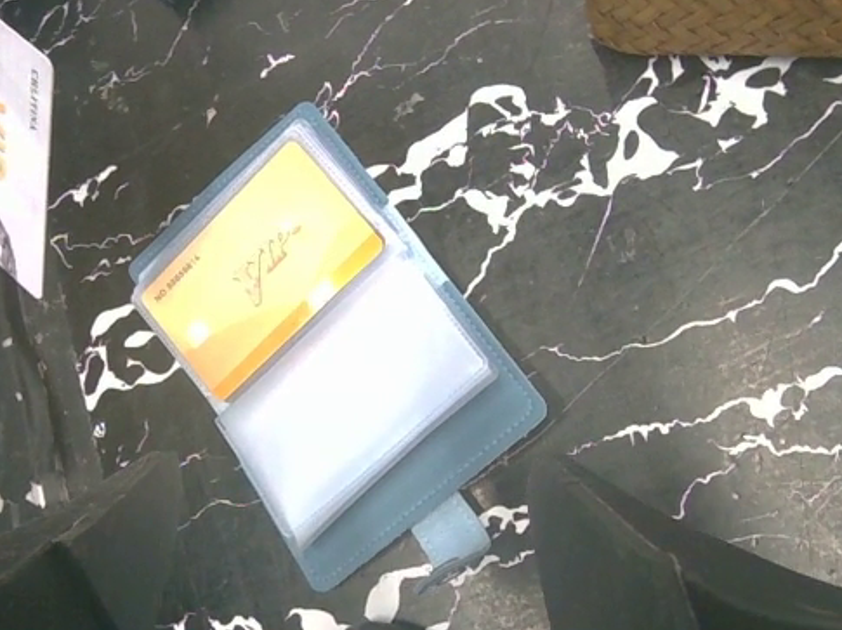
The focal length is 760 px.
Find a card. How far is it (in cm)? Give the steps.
Pixel: (287, 243)
Edge pixels: (176, 346), (341, 190)
Apparent size = sqrt((341 - 176)^2 + (346 - 190)^2) = 227 px
True size ≈ 8.6 cm
Depth = focal length * true size / apparent size = 760 * 8.6 / 227 = 28.8 cm
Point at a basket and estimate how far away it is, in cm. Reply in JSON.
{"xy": [681, 0], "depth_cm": 21.1}
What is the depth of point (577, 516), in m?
0.115
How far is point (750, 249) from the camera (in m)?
0.228
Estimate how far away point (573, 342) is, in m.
0.246
